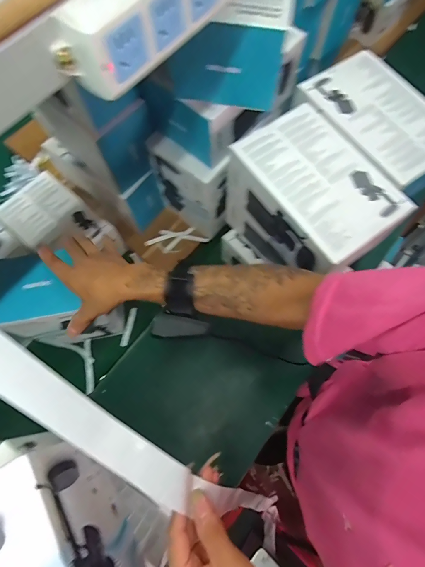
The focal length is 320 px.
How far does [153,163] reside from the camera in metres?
0.646

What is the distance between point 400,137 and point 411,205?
115 millimetres

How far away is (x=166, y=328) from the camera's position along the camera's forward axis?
395 mm

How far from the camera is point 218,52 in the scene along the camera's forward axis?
40.7cm

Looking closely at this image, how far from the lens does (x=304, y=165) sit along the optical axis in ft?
1.504

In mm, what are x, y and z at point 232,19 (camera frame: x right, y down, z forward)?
(23, -302, 368)

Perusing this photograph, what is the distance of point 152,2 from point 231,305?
10.96 inches

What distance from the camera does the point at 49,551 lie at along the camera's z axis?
23.4 cm

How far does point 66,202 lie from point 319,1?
0.641m

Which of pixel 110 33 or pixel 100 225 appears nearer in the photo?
pixel 110 33

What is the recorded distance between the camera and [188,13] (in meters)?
0.251

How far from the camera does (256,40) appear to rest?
38.3 cm

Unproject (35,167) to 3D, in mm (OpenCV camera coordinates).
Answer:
(-449, -296, 835)

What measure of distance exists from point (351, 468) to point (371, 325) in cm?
16.2

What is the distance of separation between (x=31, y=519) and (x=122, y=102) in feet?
1.812

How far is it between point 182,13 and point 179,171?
1.166 feet

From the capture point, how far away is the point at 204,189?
1.969ft

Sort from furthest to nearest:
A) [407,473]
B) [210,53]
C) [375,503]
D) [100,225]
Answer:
[100,225]
[210,53]
[375,503]
[407,473]

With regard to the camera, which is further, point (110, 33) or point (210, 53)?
point (210, 53)

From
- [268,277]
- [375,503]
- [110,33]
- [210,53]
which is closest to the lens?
[110,33]

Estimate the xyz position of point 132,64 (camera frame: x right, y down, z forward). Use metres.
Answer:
(-0.057, -0.159, 0.235)

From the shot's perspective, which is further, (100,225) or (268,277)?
(100,225)

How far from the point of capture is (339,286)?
1.011ft
